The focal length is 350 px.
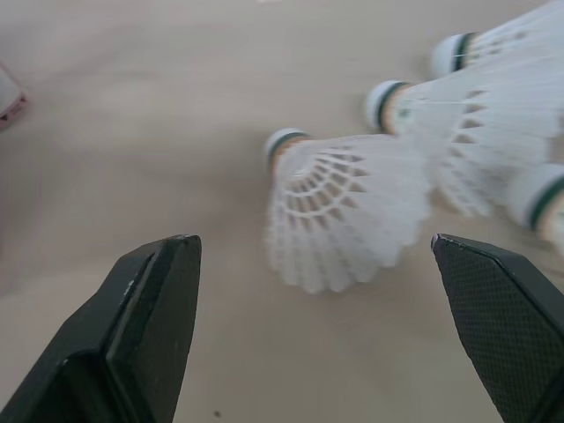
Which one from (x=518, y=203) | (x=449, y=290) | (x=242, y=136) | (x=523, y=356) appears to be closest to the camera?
(x=523, y=356)

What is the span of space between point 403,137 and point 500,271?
0.10 metres

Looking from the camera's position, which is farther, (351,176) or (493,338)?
(351,176)

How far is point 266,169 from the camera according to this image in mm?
159

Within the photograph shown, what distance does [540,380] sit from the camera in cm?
6.0

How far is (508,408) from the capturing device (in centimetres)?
6.8

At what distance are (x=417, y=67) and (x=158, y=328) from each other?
0.18 metres

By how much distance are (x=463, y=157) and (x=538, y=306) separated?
9.4 cm

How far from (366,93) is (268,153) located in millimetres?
62

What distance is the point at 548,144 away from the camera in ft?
0.44

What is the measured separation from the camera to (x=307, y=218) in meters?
0.13

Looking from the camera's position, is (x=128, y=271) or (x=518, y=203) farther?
(x=518, y=203)

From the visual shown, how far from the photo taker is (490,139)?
13.9 cm

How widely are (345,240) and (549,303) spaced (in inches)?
2.83

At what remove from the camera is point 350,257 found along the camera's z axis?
0.13 m

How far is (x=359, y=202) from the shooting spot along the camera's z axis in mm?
128

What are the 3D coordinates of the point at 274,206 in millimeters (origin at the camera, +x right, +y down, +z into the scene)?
(-4, -3, 142)

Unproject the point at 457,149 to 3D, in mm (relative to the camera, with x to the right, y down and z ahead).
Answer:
(73, -27, 143)

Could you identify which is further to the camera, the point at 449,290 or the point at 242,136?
the point at 242,136

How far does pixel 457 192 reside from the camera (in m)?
0.13

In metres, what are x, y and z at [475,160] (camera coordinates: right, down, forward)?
(0.078, -0.021, 0.138)

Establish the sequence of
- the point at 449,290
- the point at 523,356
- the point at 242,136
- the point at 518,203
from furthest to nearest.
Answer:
the point at 242,136 → the point at 518,203 → the point at 449,290 → the point at 523,356

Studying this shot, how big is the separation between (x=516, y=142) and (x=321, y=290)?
0.10 metres
